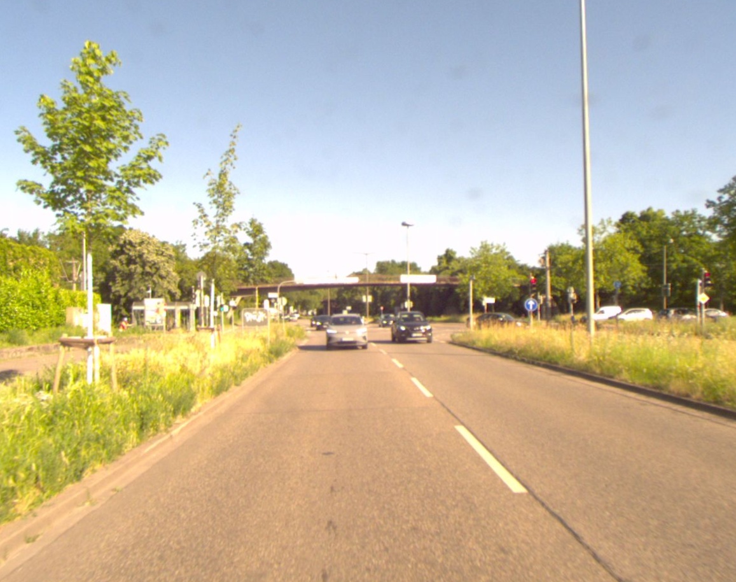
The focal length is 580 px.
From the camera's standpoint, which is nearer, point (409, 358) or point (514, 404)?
point (514, 404)

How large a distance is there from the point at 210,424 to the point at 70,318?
19.9 metres

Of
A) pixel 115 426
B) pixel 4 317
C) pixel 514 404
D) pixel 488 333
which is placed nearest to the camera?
pixel 115 426

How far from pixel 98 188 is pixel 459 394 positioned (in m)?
7.27

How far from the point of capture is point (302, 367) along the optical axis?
60.8 feet

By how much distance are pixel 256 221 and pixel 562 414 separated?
20.7 metres

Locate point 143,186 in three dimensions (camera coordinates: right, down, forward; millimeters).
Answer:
(-3495, -1592, 8942)

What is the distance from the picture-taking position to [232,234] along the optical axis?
17762 millimetres

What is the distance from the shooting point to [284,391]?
41.8 feet

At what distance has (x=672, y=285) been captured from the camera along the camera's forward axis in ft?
254

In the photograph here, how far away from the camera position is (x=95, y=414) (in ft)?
22.6

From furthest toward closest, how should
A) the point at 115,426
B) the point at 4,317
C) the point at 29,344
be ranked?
1. the point at 4,317
2. the point at 29,344
3. the point at 115,426

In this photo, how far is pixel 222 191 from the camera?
1719 centimetres

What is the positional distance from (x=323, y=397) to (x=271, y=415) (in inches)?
77.3

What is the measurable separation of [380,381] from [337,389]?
43.0 inches

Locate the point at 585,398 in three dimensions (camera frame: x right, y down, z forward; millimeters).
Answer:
(3833, 1924, 10327)

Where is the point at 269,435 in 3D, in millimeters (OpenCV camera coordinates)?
(-1423, 2072, 8110)

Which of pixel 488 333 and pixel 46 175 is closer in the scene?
pixel 46 175

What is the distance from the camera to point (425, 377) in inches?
545

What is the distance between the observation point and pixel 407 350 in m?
23.3

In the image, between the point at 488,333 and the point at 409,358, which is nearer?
the point at 409,358

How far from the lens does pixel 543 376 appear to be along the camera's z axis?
13.7 metres

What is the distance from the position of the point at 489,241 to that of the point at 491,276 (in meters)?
5.09
